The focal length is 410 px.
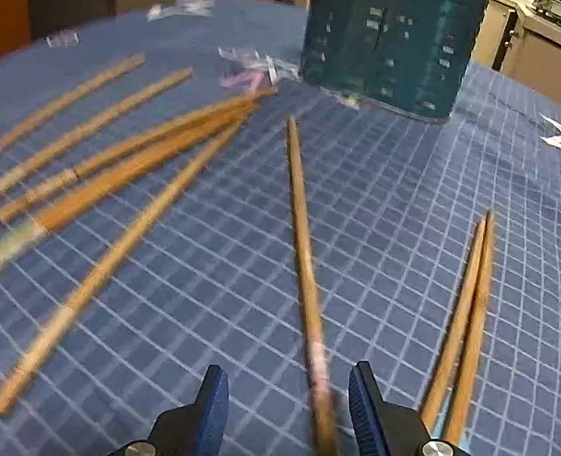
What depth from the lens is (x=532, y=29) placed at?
3.519ft

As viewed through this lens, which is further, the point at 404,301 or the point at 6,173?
the point at 6,173

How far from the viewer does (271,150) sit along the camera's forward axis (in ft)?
0.85

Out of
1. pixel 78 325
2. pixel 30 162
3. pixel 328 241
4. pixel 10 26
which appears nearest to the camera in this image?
pixel 78 325

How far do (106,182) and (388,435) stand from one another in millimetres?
192

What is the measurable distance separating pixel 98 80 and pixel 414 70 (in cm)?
27.3

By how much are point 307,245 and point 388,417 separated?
0.11 metres

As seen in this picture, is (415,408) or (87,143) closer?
(415,408)

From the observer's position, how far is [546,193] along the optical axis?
0.28 metres

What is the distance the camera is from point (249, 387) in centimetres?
13.8

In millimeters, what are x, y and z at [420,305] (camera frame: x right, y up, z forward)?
(64, -34, 176)

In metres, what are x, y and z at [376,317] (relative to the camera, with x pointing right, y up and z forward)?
(0.041, -0.038, 0.168)

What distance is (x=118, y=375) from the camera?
0.13 m

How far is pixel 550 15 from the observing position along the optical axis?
1.38 meters

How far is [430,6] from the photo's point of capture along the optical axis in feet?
0.89

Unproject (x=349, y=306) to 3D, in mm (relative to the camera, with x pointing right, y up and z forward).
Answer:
(29, -33, 171)

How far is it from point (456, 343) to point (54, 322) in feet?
0.54

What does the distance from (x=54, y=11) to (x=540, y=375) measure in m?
1.14

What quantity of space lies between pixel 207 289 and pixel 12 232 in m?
0.11

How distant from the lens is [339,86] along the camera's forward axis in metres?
0.35

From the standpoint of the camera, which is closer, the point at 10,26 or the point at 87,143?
the point at 87,143

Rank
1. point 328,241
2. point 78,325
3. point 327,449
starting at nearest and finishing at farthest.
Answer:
point 327,449 → point 78,325 → point 328,241

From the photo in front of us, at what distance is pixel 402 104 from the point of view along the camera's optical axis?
1.087ft
